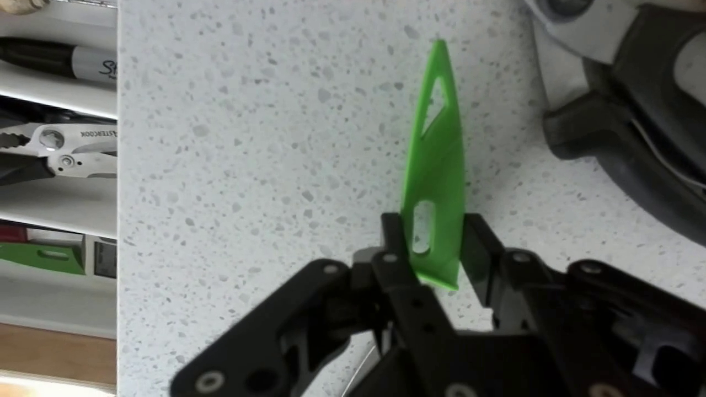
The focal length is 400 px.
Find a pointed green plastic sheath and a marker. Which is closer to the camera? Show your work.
Pointed green plastic sheath: pixel (434, 161), depth ~ 15.5 cm
Marker: pixel (79, 62), depth ~ 27.9 cm
Compare the depths: 15.5 < 27.9
Answer: pointed green plastic sheath
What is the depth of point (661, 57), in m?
0.14
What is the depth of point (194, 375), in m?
0.08
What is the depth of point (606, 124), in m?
0.15
